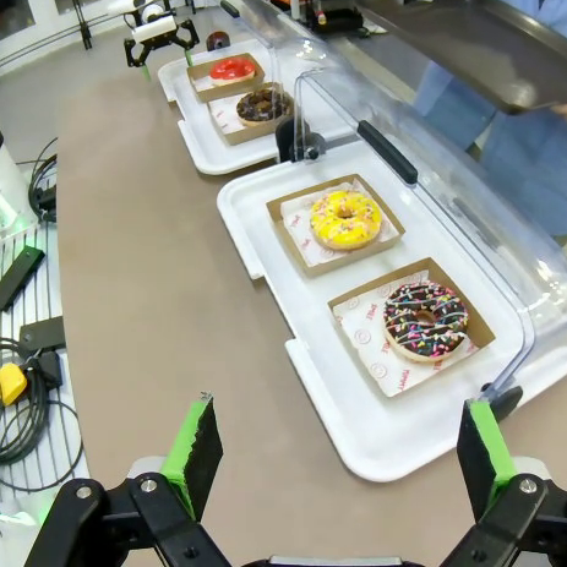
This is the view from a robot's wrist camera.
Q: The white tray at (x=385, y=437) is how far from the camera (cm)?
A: 42.0
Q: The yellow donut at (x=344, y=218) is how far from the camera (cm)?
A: 56.6
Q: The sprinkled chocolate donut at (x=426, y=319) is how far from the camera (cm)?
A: 45.9
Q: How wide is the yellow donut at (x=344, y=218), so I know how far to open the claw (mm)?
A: 88
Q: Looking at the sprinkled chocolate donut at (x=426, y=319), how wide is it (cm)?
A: 9.1
